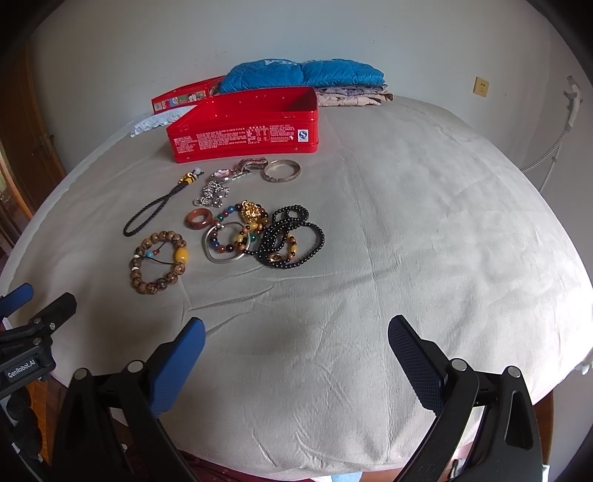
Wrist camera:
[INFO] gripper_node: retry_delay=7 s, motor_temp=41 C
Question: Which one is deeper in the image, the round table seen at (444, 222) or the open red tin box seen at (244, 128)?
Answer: the open red tin box

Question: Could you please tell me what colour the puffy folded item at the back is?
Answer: The puffy folded item is bright blue.

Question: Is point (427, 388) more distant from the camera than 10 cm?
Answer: no

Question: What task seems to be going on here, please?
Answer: A gripper seems to be about to pick up or sort pieces of jewellery.

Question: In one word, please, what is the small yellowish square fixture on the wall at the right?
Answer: Outlet

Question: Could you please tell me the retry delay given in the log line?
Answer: 7 s

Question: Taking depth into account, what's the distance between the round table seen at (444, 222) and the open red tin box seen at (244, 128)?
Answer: ~29.9 cm

